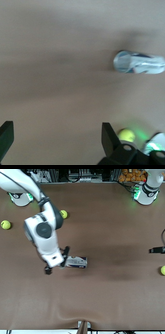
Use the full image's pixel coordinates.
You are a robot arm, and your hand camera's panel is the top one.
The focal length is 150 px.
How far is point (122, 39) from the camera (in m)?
0.52
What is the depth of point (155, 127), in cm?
90.6
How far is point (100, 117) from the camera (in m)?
0.63
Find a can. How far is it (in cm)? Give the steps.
Location: (140, 62)
Edge pixels: (139, 73), (141, 53)
Size in pixels = √((141 − 139)² + (73 − 53)²) = 20 px
Physical size ≈ 7.1 cm
Depth = focal length × physical size ÷ size in pixels = 150 × 7.1 ÷ 20 = 53.2 cm
